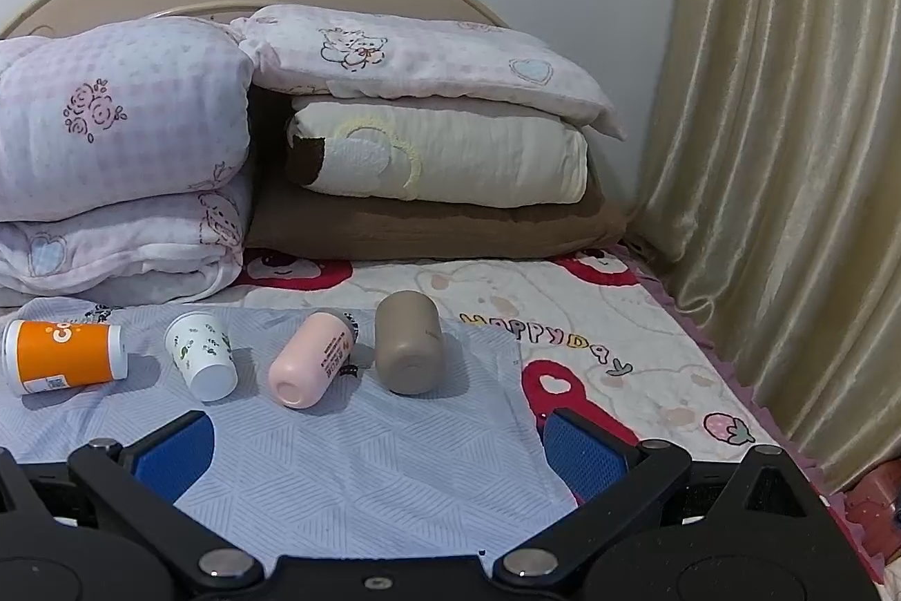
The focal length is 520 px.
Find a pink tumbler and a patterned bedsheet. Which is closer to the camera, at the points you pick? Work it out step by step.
Pink tumbler: at (320, 347), depth ≈ 53.1 cm
Patterned bedsheet: at (604, 353), depth ≈ 69.2 cm
Depths: 53.1 < 69.2
Closer to the camera: pink tumbler
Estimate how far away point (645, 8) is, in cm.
110.9
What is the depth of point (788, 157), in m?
0.780
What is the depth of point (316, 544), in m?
0.396
